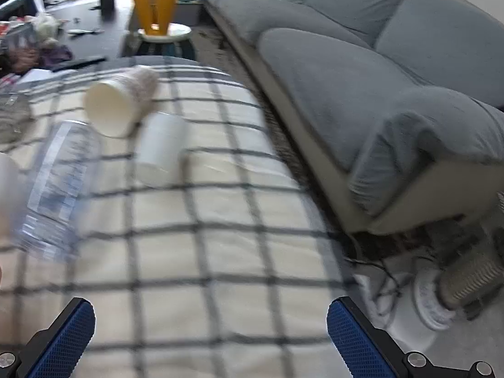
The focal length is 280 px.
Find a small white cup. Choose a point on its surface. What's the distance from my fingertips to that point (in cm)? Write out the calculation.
Where the fingertips would meet: at (213, 298), depth ≈ 12.9 cm
Small white cup: at (161, 148), depth ≈ 25.8 cm
Ahead = object depth - fingertip depth = 25.8 - 12.9 = 12.9 cm
Right of the fingertips ≈ -4.8 cm
Down from the fingertips ≈ -10.4 cm
Total distance = √(ahead² + right² + down²) = √(12.9² + (-4.8)² + (-10.4)²) = 17.3 cm
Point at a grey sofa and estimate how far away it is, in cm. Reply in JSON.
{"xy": [366, 57], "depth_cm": 80.9}
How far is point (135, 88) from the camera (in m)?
0.293
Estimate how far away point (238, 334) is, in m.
0.206
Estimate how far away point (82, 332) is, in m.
0.095
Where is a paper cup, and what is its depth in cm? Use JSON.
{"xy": [120, 102], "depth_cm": 27.9}
